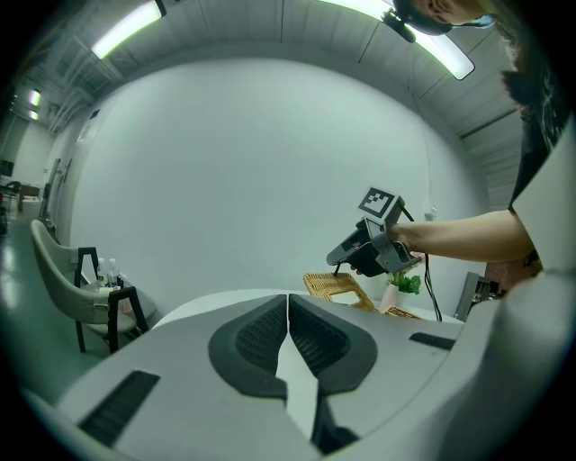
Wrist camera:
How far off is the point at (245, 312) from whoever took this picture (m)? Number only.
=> 0.075
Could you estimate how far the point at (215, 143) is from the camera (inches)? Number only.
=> 23.0
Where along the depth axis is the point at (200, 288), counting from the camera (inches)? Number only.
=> 22.2
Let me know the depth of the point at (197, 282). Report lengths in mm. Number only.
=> 564
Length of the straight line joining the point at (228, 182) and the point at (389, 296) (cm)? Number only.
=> 87.4
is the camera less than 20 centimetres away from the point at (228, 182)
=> no
